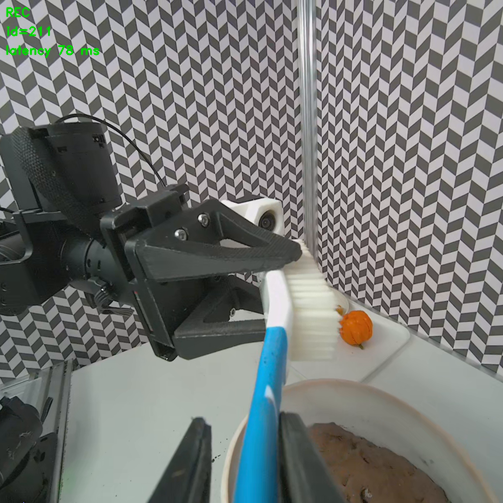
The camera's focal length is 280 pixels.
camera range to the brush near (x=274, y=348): 0.099 m
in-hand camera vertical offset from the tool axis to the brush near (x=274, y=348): 0.018 m up
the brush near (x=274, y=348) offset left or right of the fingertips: 0.012 m right
